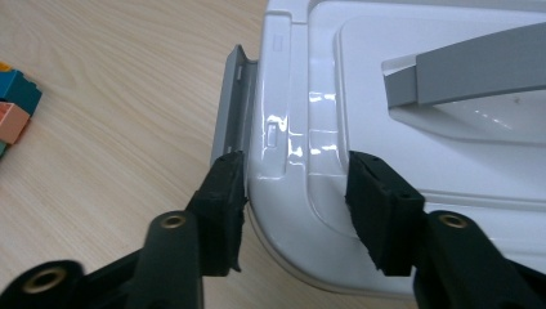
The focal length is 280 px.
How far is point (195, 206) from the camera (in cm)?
6.9
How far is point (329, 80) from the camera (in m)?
0.14
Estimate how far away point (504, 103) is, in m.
0.14
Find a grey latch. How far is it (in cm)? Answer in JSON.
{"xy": [492, 65], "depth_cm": 10.7}
